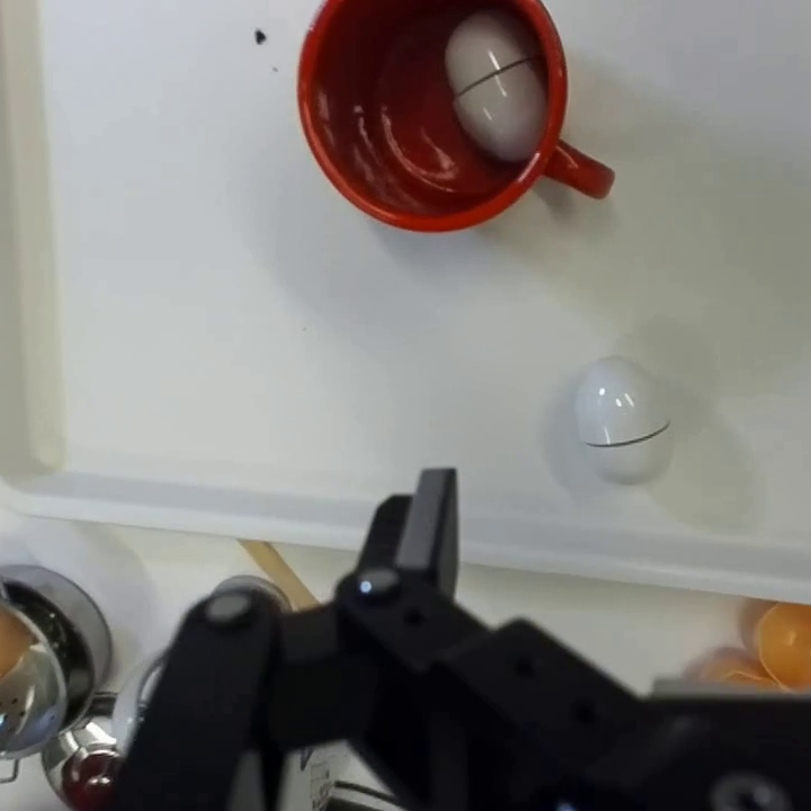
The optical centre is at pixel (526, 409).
Along the camera axes (x right, y down, z forward), how far is the white egg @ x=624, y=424 from the camera in each direction? Give signed values in cm. -> 4.1, 0.6, 33.6
how far is the mug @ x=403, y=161 from the camera along each axis (x right, y down, z forward)? give three numbers in cm. -> -4.9, -10.0, 33.5
Output the position of the handle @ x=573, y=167 relative to the camera: x, y, z in cm, axes x right, y down, z forward. -> 1.8, -8.7, 29.9
